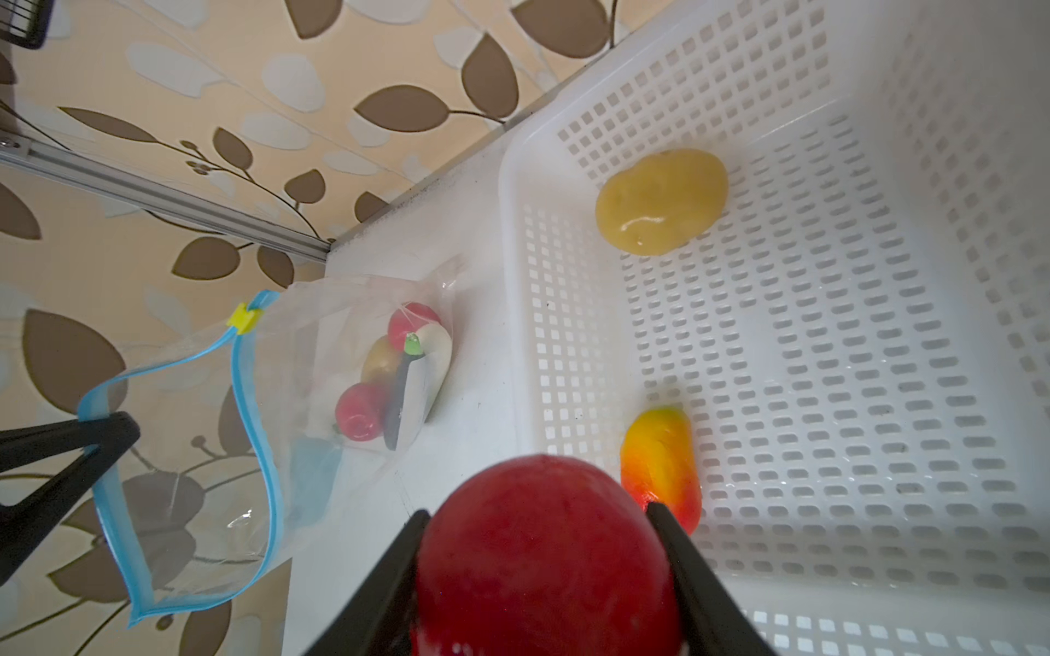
Input: I'm wondering how far the yellow potato at [661, 201] is from the basket at [840, 329]. (Unit: centimetres)
Output: 13.2 centimeters
Input: i wonder if the yellow potato at [661, 201] is wider than 9 centimeters
Output: no
Input: Of the yellow potato at [661, 201] and the red apple at [544, 568], which one is farther from the camera?
Output: the yellow potato
Input: Depth of the basket at [840, 329] from the viewer in centimetres?
Output: 22.4 centimeters
